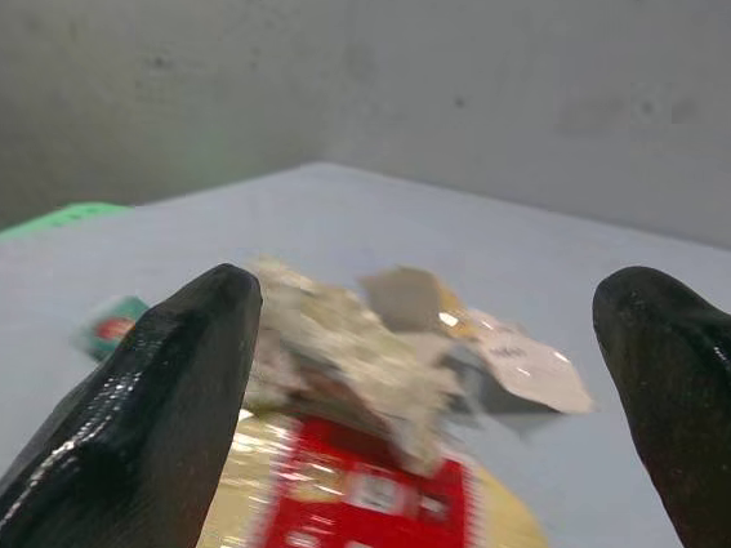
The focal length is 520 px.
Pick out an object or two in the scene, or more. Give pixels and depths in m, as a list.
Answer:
- red-labelled packet (370, 508): 0.205 m

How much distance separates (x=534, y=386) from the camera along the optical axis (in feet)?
1.01

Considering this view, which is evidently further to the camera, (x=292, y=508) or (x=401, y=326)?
(x=401, y=326)

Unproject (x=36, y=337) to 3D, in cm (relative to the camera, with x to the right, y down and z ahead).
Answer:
(-20.0, 3.8, 32.2)

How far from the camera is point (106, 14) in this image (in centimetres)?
99.6

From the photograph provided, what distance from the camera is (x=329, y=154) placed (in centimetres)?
89.2

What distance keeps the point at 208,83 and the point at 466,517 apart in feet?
3.01

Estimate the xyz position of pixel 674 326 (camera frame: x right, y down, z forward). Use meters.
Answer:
(0.045, 0.008, 0.075)

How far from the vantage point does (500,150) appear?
2.739 feet

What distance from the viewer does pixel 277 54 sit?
0.88 m

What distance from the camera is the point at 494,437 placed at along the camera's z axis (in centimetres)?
27.8

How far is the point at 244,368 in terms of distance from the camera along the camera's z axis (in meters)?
0.10

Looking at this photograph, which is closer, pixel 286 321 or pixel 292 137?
pixel 286 321

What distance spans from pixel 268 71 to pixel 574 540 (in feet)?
2.79

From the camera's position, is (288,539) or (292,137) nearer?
(288,539)

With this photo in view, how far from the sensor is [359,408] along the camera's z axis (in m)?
0.23

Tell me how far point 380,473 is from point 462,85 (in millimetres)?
729

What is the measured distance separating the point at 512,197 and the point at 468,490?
26.97 inches
